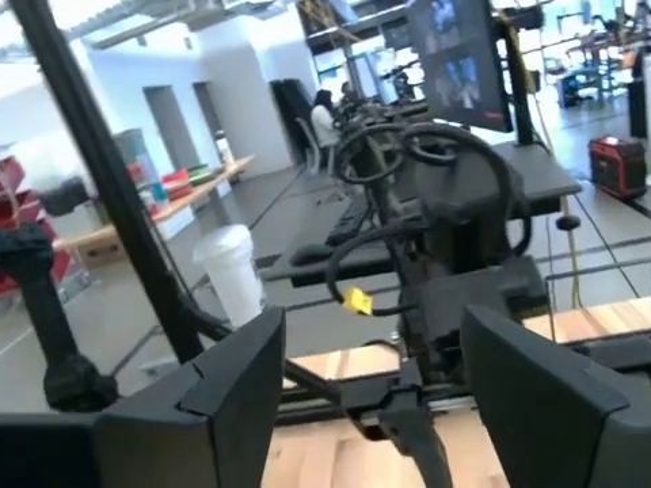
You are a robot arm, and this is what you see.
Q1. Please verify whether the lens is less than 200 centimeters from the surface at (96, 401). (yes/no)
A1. Yes.

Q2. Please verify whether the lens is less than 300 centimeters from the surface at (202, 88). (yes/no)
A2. No.

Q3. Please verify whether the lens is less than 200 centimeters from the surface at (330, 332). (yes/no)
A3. No.

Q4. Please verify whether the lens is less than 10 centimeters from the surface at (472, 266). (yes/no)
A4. No.

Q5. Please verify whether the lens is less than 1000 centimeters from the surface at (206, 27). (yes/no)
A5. Yes.

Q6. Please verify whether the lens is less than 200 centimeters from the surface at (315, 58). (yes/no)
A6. No.

